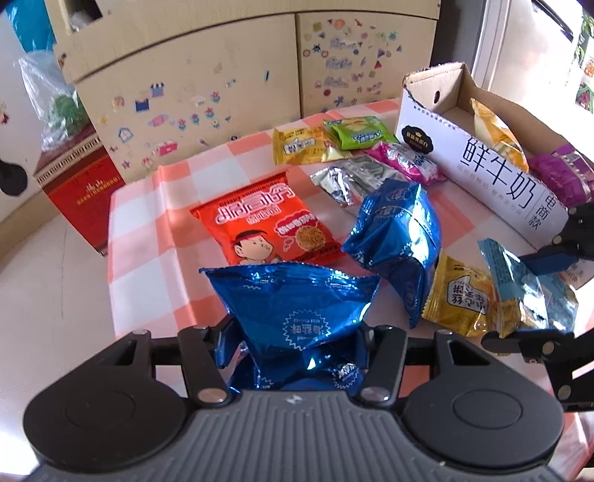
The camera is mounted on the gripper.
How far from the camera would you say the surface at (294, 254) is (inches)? 7.6
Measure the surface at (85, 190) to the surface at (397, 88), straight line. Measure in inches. 24.5
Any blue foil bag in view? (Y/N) Y
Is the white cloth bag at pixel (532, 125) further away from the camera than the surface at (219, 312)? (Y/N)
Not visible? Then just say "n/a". n/a
